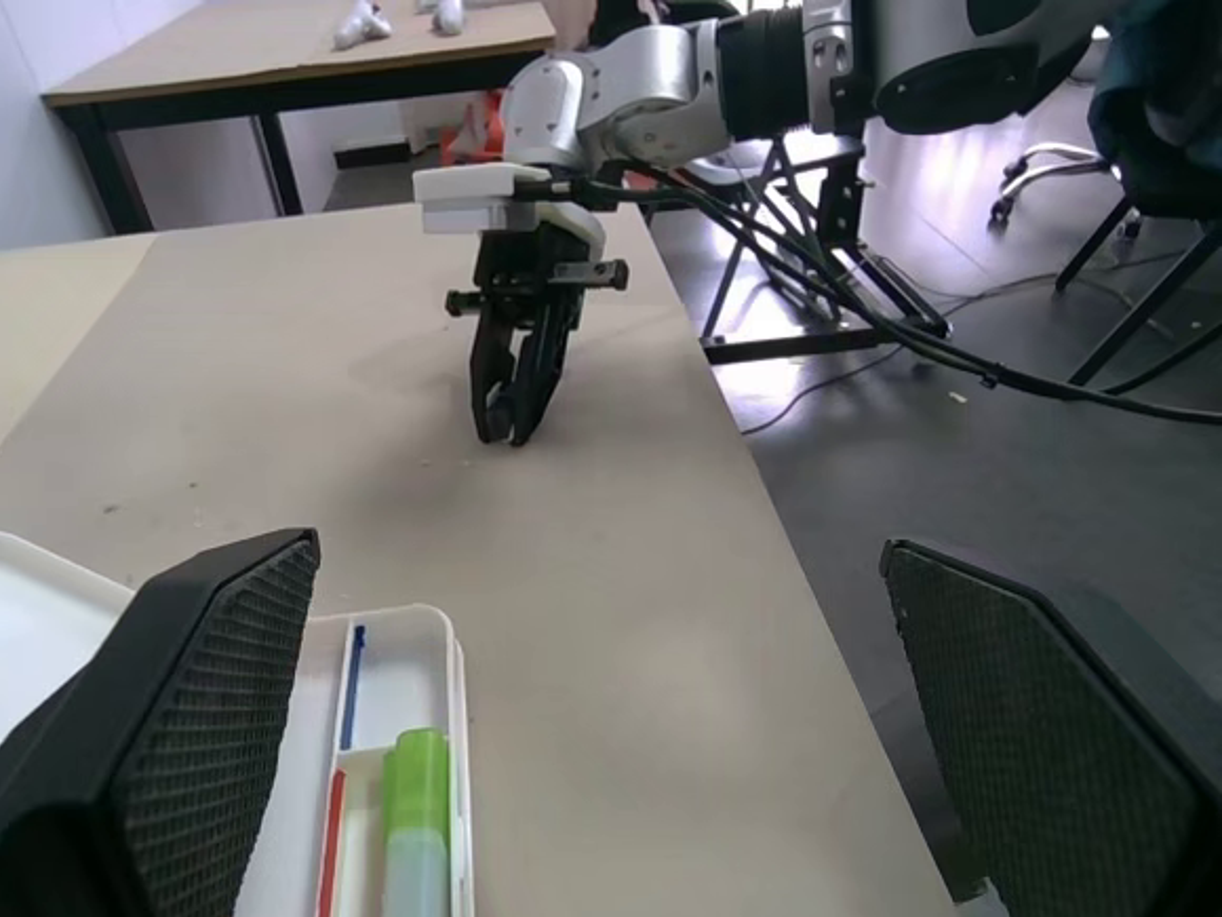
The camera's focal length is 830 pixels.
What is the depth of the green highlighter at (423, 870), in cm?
21.8
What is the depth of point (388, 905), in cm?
20.9
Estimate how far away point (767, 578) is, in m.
0.32
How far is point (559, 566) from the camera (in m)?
0.33
